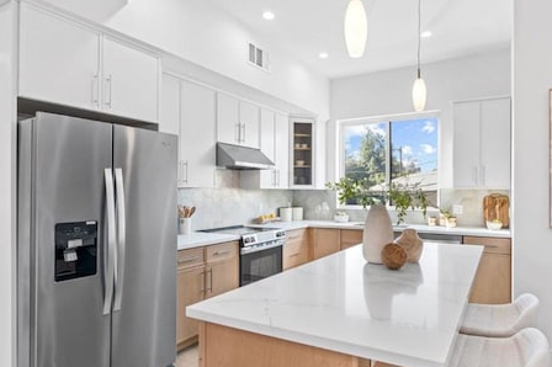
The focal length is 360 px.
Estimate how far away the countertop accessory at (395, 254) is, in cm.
192.4
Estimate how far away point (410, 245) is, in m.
2.156
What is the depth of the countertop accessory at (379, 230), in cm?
205.3
